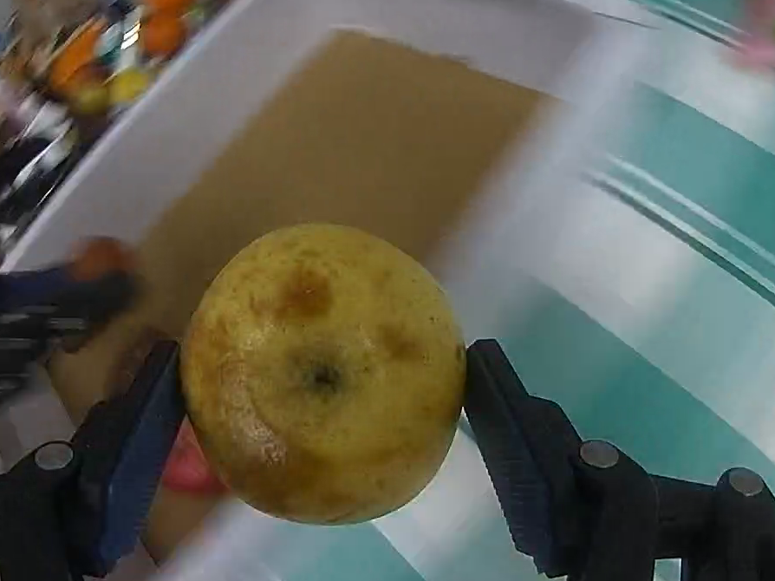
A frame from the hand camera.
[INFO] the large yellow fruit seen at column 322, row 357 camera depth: 10 cm
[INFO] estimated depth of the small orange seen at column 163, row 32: 66 cm
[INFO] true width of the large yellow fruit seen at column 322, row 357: 6 cm
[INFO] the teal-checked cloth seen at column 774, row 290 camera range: 23 cm
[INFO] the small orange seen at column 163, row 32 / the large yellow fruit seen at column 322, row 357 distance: 66 cm
